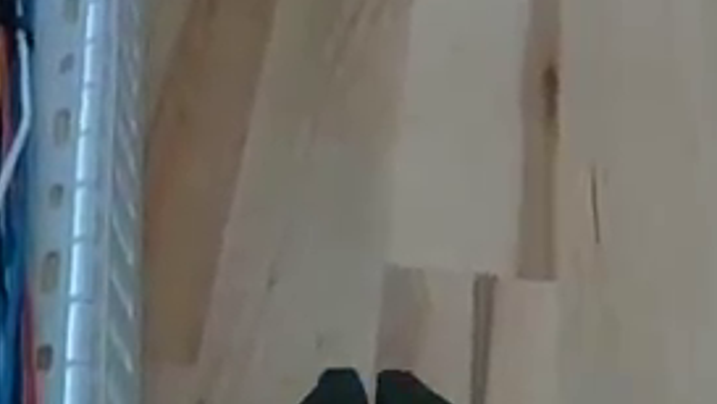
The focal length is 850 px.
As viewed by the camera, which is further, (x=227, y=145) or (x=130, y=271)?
(x=227, y=145)

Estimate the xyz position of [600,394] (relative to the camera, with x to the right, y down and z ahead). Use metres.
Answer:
(0.061, 0.049, 0.218)

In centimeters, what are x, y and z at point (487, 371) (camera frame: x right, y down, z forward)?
(3.3, 4.4, 22.2)

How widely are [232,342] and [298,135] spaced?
2.76 inches

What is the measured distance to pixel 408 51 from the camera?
27.9cm

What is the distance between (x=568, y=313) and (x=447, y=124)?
6.9 cm

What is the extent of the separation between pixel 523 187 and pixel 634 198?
0.031 meters

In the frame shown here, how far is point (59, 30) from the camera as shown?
0.277m

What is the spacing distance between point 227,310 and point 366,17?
113mm

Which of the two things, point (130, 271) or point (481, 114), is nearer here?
point (130, 271)

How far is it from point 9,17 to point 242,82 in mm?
79

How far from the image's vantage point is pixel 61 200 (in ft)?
0.793

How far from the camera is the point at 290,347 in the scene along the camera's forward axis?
226 mm

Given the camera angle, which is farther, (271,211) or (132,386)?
(271,211)

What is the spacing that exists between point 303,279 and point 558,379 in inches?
2.85

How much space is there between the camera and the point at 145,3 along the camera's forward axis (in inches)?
11.58

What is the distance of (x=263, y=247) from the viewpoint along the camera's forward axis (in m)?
0.242

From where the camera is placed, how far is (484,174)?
0.254 m

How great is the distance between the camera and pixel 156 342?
0.745ft

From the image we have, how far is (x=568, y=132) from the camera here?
26.1cm

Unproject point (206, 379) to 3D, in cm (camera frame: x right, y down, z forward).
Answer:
(-4.1, 4.7, 22.1)
